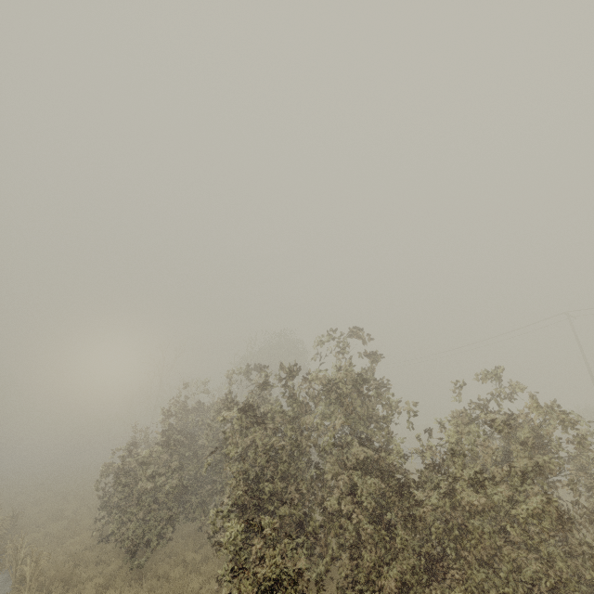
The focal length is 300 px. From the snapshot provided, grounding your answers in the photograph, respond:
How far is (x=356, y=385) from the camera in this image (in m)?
8.88

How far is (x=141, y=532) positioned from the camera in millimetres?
10617

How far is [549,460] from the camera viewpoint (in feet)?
22.1

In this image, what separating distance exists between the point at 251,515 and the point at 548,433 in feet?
25.5

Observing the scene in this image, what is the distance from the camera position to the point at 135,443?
590 inches

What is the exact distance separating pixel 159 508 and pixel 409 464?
61.7 ft

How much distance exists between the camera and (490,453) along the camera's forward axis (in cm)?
639

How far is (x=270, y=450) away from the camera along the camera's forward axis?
861 cm

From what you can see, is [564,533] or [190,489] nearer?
[564,533]

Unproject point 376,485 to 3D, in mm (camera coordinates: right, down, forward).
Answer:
(1880, 4474, 7035)

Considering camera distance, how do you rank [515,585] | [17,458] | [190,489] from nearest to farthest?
1. [515,585]
2. [190,489]
3. [17,458]

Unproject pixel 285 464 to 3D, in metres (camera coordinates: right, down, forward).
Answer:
(-0.33, 4.75, 8.41)

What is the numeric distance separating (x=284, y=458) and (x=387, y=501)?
2.82 meters

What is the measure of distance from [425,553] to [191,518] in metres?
10.9

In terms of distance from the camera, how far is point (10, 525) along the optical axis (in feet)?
47.4

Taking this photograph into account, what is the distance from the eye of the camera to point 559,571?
634 cm

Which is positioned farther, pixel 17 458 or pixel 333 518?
pixel 17 458

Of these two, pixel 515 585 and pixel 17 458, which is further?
pixel 17 458

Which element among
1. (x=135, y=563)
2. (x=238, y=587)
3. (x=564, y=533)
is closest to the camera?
(x=238, y=587)

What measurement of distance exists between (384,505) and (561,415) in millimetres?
4665

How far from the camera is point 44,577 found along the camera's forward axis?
34.2 ft
